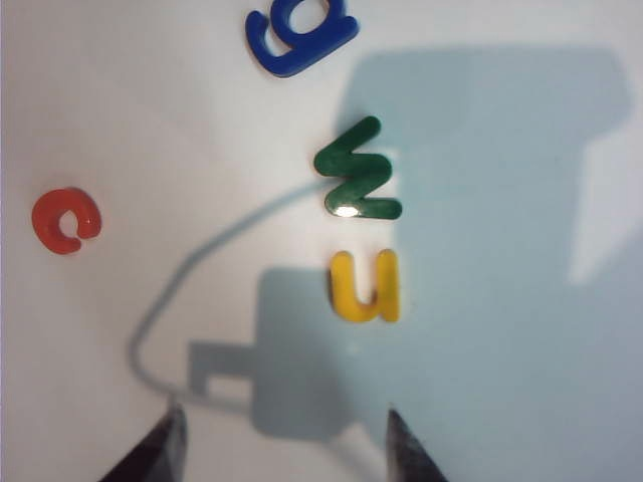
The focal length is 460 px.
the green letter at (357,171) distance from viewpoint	143mm
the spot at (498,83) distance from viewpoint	135mm
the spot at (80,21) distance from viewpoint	155mm
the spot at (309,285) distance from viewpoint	156mm
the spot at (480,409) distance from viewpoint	152mm
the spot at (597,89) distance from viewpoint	131mm
